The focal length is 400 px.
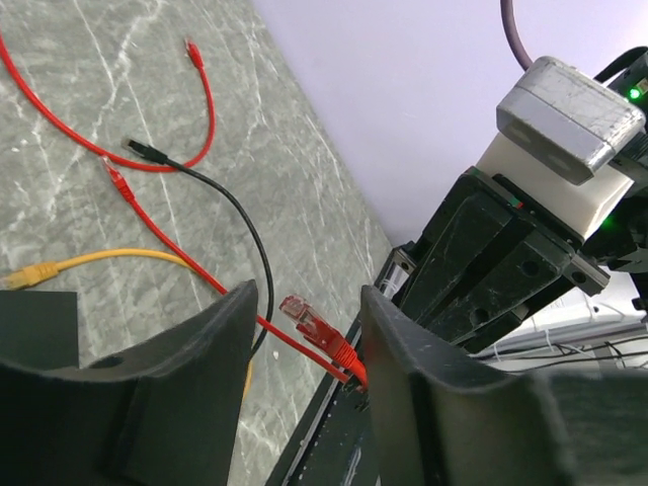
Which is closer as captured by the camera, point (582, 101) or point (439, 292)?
point (582, 101)

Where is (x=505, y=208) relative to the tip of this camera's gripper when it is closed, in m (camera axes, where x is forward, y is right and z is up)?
(0.028, 0.088, 0.035)

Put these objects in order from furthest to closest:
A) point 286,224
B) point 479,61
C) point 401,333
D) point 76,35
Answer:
point 479,61 → point 286,224 → point 76,35 → point 401,333

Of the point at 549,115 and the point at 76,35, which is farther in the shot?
the point at 76,35

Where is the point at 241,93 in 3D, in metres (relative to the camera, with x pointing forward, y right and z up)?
(0.576, -0.118, 0.221)

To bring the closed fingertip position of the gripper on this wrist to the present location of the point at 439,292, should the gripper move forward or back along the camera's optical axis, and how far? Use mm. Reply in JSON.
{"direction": "forward", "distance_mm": 46}

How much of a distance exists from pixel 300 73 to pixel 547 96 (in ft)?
2.282

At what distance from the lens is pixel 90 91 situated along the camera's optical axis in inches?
14.78

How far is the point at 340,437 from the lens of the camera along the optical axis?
0.478 metres

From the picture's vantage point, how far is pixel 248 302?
0.138 meters

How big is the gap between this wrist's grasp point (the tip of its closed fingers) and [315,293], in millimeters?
399

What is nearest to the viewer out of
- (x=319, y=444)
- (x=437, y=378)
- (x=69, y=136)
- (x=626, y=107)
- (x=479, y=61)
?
(x=437, y=378)

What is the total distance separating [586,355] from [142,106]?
0.791 metres

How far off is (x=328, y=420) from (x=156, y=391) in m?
0.453

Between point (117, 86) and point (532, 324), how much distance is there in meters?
0.548

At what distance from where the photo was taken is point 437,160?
0.745 m

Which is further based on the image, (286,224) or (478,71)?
(478,71)

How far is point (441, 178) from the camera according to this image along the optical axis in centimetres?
75.7

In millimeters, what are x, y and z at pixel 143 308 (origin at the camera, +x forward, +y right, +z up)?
(341, -155, -54)

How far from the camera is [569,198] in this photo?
0.563 feet

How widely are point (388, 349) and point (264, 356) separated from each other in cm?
36.4

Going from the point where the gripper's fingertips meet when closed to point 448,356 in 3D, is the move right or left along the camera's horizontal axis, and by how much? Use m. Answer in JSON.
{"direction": "right", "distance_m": 0.032}

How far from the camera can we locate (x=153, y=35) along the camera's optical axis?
1.547 feet

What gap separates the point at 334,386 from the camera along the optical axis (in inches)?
20.17

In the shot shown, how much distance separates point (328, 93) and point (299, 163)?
0.214 m

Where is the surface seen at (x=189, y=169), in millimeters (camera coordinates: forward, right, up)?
(432, -145, 83)

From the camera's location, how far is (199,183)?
17.58 inches
